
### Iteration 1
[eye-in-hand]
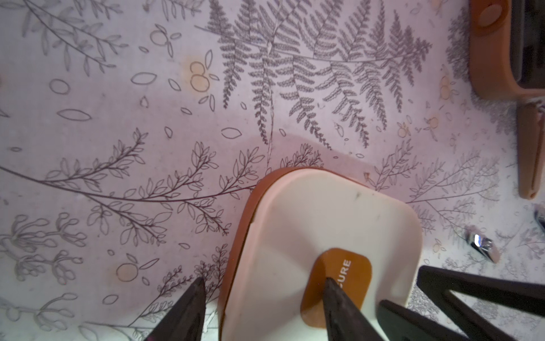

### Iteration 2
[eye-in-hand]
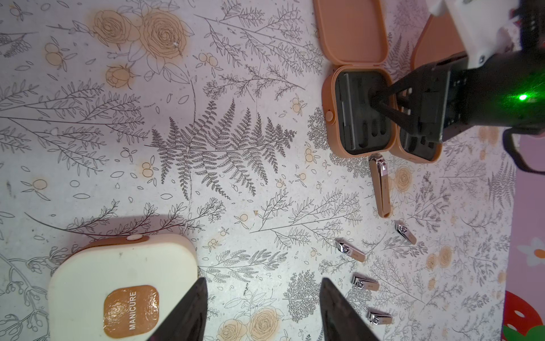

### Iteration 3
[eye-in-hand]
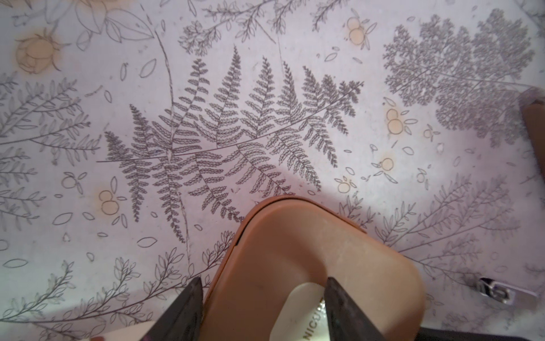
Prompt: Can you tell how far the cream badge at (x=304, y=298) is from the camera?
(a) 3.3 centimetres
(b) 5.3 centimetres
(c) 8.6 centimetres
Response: (c)

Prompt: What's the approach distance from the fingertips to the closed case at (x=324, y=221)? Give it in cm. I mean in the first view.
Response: 0.9 centimetres

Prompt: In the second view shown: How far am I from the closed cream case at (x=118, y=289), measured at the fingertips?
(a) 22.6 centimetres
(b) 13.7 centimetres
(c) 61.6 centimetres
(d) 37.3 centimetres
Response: (b)

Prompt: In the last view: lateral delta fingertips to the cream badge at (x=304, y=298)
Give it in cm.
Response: 1.7 centimetres to the right

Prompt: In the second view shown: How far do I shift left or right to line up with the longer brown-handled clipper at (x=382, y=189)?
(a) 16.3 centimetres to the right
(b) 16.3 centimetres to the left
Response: (a)

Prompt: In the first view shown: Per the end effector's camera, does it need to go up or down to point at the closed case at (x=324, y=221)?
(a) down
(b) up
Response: (b)

